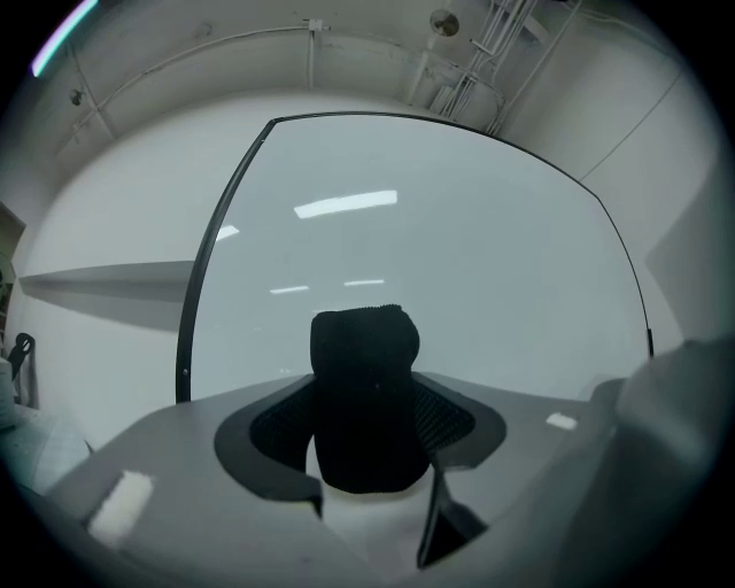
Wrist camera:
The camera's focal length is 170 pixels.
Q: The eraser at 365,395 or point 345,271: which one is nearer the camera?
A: eraser at 365,395
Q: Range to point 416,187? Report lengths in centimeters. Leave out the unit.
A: 18.4
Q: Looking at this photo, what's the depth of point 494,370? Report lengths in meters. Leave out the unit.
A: 0.124
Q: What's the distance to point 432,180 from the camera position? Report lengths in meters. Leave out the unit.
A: 0.191
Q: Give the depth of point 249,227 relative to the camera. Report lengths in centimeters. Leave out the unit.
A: 16.4
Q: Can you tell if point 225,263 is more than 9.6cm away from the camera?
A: Yes
